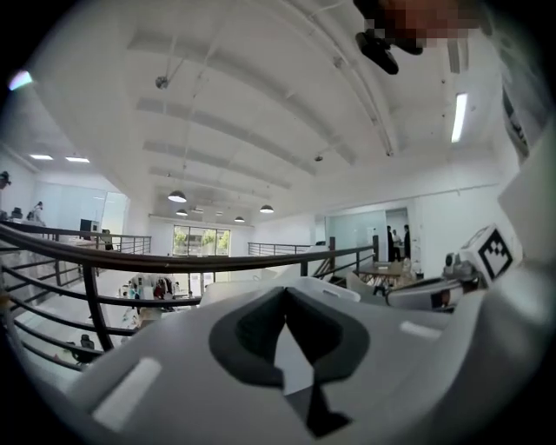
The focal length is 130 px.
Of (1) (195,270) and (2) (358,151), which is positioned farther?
(2) (358,151)

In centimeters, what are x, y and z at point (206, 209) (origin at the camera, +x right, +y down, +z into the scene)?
(-386.8, -64.6, 607.8)

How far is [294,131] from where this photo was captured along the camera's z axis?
3.043 metres

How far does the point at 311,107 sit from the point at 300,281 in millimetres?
3262

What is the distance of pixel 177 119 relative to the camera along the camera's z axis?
215.9cm

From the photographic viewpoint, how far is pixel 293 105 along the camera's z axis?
217.7 cm

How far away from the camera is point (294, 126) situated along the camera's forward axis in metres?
2.860

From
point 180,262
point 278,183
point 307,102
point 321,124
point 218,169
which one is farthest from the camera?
point 278,183

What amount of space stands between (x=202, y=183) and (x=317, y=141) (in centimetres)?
459.8

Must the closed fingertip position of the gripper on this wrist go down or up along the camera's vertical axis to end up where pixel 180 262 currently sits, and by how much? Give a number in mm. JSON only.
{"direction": "down", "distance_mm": 145}

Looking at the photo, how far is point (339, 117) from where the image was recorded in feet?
7.923

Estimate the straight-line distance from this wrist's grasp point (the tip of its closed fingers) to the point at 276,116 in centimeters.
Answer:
351.3

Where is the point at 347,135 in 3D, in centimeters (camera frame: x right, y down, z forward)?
(173.1, -230.7, 290.5)

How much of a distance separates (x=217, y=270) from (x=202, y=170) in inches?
200.18

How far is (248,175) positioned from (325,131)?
3.084 metres

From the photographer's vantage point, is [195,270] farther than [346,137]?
No

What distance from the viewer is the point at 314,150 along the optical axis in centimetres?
373.8

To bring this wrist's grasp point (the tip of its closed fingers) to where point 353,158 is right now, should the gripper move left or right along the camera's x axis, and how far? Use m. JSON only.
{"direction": "right", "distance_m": 2.335}

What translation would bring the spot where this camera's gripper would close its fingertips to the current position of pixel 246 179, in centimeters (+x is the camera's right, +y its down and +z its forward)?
(-152.9, -182.3, 511.6)

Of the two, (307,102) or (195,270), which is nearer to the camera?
(195,270)

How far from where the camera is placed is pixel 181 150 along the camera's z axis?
10.626ft

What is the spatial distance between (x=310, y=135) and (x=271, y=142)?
1134 mm

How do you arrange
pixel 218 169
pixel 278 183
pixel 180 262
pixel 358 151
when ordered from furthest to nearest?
pixel 278 183, pixel 218 169, pixel 358 151, pixel 180 262

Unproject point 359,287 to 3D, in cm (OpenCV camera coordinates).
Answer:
(75.1, 64.5, 110.4)

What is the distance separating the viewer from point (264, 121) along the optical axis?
270.6 cm

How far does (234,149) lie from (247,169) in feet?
3.759

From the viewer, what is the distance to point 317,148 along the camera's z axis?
3.613 metres
